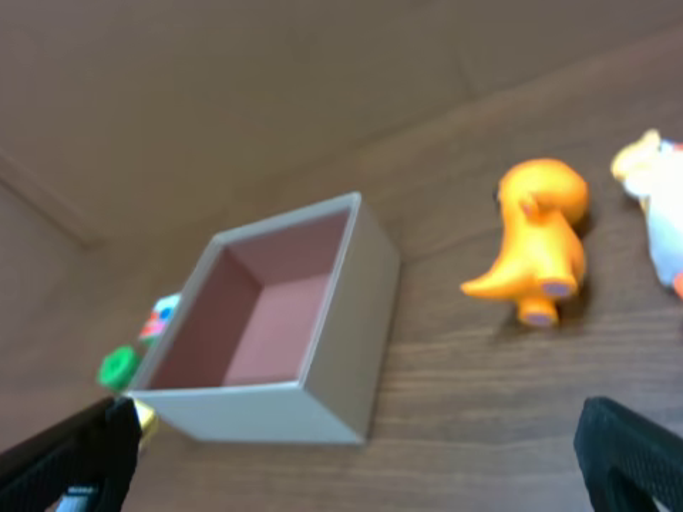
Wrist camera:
(1) How far into the scene is point 377,320, counting from the camera, in centimetres? Return JSON.
Solution: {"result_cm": 39.9}
(2) What's the camera's distance to point 633,322, in centimetres? Return JSON.
Solution: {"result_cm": 30.5}
(3) For this image, determine the depth of point 613,458. (Unit: centimetres) Return JSON.
Solution: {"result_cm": 8.1}
(4) What is the distance between the camera and point 107,343, in centimetres? Return JSON.
Solution: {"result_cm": 68.4}
